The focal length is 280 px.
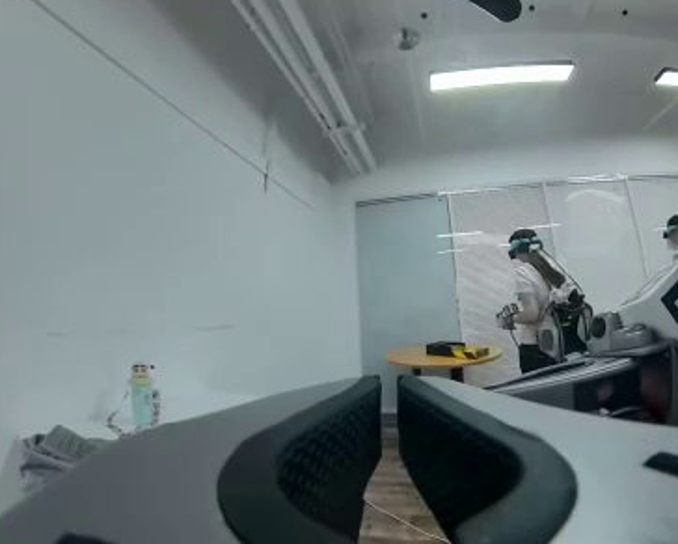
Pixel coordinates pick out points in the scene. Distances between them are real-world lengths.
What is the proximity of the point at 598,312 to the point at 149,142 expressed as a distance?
3938 millimetres

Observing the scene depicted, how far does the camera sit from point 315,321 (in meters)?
2.683

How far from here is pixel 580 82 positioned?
6.850 feet

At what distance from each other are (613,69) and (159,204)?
4362 mm

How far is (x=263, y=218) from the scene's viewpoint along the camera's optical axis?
6.710 ft

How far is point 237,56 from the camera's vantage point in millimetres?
1703

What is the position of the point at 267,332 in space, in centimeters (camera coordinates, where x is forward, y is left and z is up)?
(197.1, 50.2, -42.3)

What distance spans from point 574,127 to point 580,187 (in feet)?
2.624

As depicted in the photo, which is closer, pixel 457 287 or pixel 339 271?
pixel 457 287

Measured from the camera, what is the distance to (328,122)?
2.251 m

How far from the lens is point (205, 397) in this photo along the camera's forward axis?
4.198 feet

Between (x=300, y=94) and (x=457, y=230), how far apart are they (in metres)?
2.062

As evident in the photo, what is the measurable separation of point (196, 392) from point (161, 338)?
1.129ft

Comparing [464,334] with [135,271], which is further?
[464,334]

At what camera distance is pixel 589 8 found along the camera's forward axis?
53.18 inches

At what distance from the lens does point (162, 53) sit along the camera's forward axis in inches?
44.42

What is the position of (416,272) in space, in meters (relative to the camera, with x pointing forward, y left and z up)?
(2.971, -0.832, -0.018)

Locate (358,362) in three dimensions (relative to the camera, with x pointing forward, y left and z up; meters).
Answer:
(3.074, -0.199, -1.003)

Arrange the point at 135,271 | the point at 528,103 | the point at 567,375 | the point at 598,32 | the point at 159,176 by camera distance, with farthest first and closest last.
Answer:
the point at 528,103 → the point at 598,32 → the point at 159,176 → the point at 135,271 → the point at 567,375

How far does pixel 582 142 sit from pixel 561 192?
2.498 feet

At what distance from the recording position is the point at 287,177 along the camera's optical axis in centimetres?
241.8

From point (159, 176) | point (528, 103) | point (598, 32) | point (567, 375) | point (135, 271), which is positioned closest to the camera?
point (567, 375)
